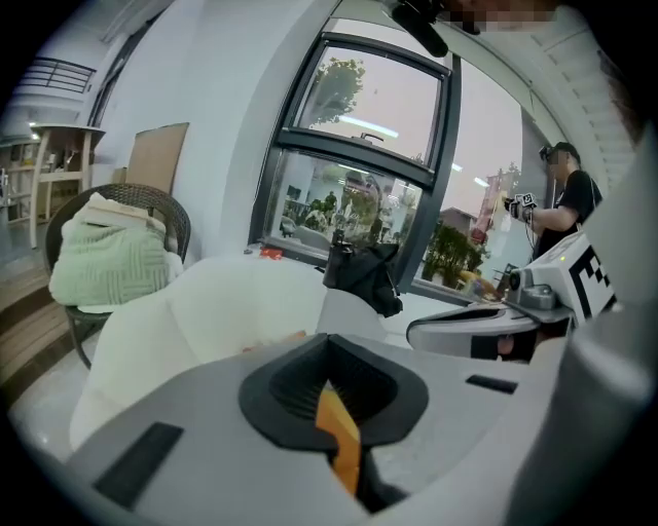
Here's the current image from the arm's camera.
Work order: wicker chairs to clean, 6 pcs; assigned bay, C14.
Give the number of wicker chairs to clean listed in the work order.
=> 6 pcs
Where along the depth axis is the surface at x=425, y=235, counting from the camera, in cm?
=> 76.5 centimeters
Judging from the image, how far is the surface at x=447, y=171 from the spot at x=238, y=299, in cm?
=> 111.0 centimeters
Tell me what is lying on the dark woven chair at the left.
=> A green textured cloth or cushion
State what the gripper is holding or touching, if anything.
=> It isn't clearly gripping any object; only an orange piece shows at its black opening, and that may be part of the device.
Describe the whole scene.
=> This is a wide, fisheye view of a bright room with white walls and large dark-framed windows. A dark woven chair piled with soft items stands on the left, with a puffy white seat beside it and a black bag near the window. On the right, a person in a black top and cap holds a device, with white equipment bearing a black-and-white marker pattern in front.
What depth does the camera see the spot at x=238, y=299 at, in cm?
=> 37.2 centimeters
